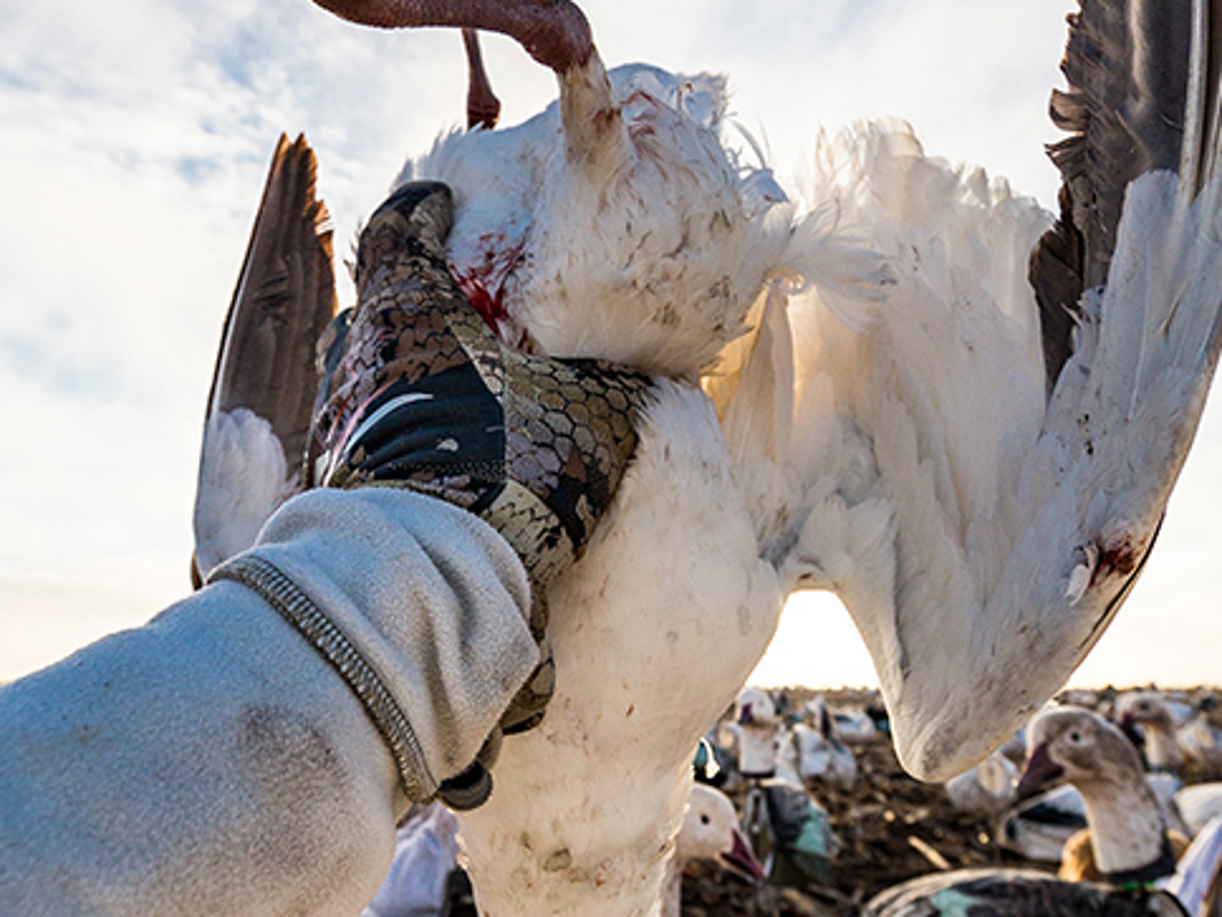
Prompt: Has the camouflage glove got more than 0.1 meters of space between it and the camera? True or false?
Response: True.

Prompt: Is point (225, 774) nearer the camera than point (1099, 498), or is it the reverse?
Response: Point (225, 774).

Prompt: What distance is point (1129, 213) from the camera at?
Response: 0.397 meters.

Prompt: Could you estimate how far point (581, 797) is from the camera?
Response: 0.388 meters.

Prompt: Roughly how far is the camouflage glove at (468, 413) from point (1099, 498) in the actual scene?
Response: 0.223 meters.

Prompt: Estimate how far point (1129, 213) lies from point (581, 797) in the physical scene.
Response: 0.270 meters.

